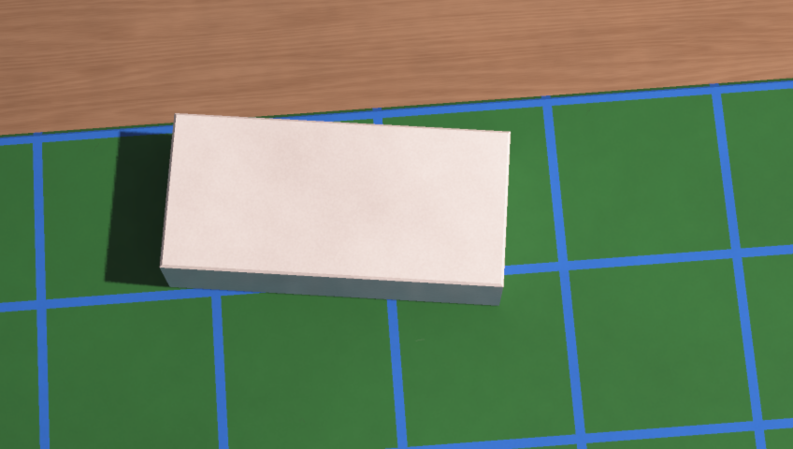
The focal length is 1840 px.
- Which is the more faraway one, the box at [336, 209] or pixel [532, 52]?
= pixel [532, 52]
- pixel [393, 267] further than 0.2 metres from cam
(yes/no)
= Yes
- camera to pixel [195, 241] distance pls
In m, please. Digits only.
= 0.579
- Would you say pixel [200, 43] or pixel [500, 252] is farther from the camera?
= pixel [200, 43]
